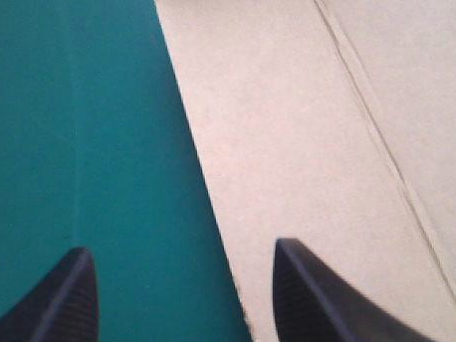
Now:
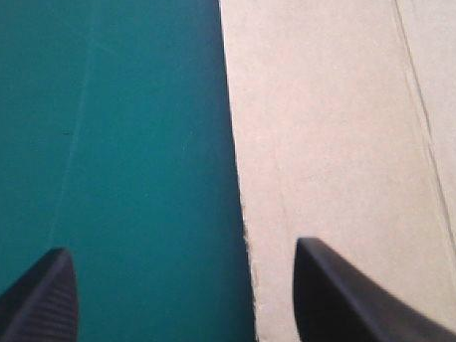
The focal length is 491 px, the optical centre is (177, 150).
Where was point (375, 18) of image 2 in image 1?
[328, 82]
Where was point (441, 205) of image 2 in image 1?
[429, 251]
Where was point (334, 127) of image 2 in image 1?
[311, 192]
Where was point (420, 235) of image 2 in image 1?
[416, 285]
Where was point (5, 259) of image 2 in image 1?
out of view
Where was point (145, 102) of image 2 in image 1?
[134, 200]
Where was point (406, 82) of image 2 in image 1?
[369, 136]
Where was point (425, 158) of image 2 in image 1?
[404, 207]
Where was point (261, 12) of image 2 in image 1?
[224, 96]
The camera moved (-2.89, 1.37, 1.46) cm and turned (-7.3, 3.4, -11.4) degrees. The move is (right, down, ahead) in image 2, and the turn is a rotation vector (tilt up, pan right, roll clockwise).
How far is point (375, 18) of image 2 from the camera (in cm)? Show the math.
In image 1: (328, 82)
Lens distortion: small
Corrected for the turn = (328, 82) rotated by (7.3, -3.4, 11.4) degrees = (316, 48)
Disparity in x = 316 - 375 = -59 px
Pixels from centre = 316 - 177 = 139 px
Depth = (focal length * move right - pixels from centre * move ahead) / disparity = (491 * (-2.89) - 139 * 1.46) / (-59) = (-1418.99 - 202.94) / (-59) = -1621.93 / (-59) = 27.5 cm
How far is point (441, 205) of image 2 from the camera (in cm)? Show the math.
In image 1: (429, 251)
Lens distortion: small
Corrected for the turn = (429, 251) rotated by (7.3, -3.4, 11.4) degrees = (371, 228)
Disparity in x = 371 - 441 = -70 px
Pixels from centre = 371 - 177 = 194 px
Depth = (focal length * move right - pixels from centre * move ahead) / disparity = (491 * (-2.89) - 194 * 1.46) / (-70) = (-1418.99 - 283.24) / (-70) = -1702.23 / (-70) = 24.3 cm
